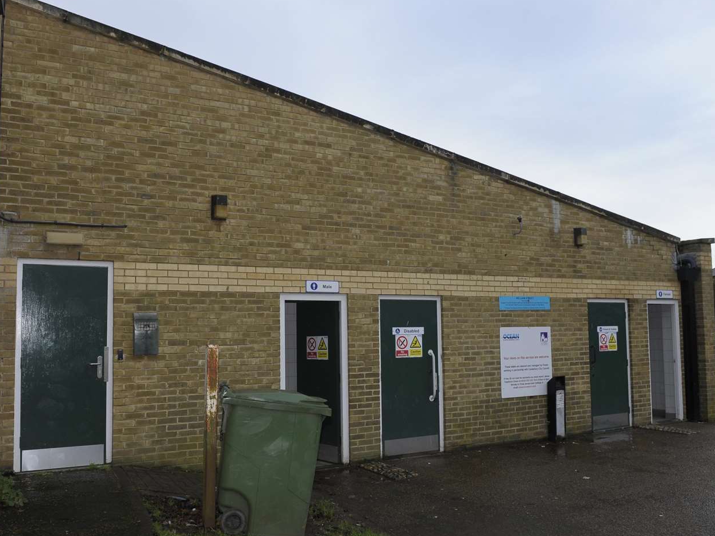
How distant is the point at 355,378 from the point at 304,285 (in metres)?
1.47

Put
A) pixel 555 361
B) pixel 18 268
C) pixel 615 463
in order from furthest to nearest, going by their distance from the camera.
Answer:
pixel 555 361 > pixel 615 463 > pixel 18 268

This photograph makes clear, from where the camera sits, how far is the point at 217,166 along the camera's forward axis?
7.98 meters

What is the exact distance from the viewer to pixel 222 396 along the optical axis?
220 inches

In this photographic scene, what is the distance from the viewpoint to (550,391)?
415 inches

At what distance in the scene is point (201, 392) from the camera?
7546mm

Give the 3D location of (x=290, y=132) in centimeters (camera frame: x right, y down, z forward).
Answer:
(-88, -178, 859)

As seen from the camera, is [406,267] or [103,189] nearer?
[103,189]

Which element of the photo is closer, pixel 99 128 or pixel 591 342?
pixel 99 128

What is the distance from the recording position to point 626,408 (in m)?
11.8

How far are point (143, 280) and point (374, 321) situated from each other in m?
3.18

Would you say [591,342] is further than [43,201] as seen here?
Yes

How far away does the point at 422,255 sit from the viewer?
9.57 m

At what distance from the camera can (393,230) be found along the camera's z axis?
30.6 feet

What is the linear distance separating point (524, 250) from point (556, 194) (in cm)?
124

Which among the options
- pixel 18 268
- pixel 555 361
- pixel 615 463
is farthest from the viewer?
pixel 555 361

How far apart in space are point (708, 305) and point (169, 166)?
1041cm

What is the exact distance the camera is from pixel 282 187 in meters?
8.45

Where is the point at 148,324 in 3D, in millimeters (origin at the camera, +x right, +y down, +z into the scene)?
(-2365, 640, 7320)

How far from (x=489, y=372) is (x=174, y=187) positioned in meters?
5.45

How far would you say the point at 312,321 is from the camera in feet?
30.5

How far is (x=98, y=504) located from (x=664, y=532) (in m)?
5.03

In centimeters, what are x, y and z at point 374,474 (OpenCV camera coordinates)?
(22, 259, 807)
